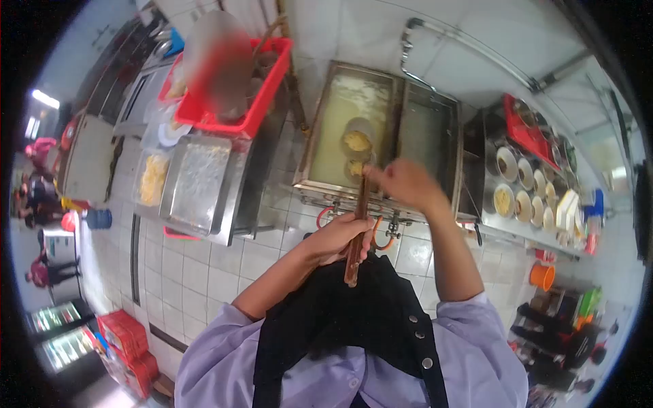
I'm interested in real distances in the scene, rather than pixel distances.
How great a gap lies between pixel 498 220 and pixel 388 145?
24.40 inches

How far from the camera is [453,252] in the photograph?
0.315 m

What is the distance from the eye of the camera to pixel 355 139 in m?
0.630

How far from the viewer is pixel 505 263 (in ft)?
4.605

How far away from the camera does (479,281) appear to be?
1.077 ft

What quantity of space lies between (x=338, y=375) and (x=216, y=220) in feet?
2.257

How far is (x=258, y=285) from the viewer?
0.380 meters

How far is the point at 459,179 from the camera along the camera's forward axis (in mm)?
759

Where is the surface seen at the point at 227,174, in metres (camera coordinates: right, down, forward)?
(-0.389, -0.141, 0.708)

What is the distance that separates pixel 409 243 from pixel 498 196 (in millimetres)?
903

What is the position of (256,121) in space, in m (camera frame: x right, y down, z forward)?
(-0.275, -0.334, 0.689)

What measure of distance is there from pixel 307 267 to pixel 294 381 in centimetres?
22.4

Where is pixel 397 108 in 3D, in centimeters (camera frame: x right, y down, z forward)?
(27.6, -43.0, 76.5)

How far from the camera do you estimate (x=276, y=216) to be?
5.112 feet

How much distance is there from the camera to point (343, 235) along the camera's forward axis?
0.373m

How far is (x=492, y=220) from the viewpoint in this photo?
2.450 feet
